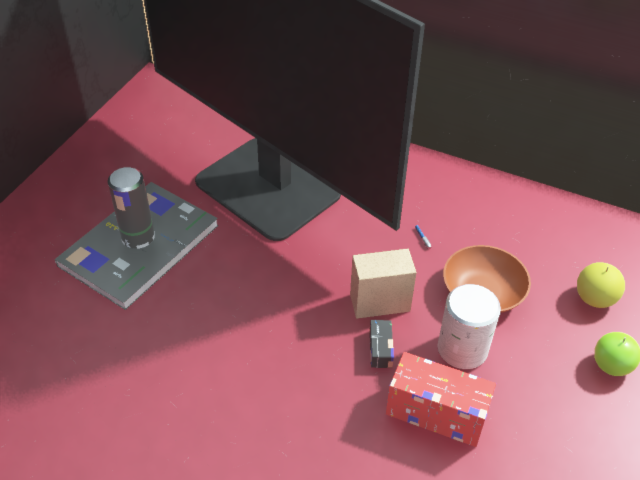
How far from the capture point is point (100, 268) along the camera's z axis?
4.182 ft

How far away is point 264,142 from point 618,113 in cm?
66.2

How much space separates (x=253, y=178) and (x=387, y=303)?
14.27 inches

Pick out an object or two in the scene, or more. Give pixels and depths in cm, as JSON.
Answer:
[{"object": "monitor", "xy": [298, 101], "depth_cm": 121.3}, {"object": "book", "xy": [142, 265], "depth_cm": 128.0}]

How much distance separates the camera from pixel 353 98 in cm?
111.8

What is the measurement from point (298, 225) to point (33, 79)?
1.664 ft

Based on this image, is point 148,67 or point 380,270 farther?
point 148,67

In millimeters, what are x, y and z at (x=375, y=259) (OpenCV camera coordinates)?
(81, 29, 1195)

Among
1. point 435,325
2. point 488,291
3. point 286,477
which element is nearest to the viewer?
point 286,477

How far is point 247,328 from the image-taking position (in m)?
1.222

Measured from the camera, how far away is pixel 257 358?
3.890 feet

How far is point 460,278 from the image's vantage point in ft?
4.217

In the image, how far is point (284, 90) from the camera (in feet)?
4.014

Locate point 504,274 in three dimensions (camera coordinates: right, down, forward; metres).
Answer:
(0.291, 0.054, 1.288)

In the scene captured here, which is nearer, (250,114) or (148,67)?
(250,114)

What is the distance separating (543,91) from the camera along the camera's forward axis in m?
1.538

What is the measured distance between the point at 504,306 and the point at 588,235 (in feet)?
0.755

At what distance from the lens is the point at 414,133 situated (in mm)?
1745
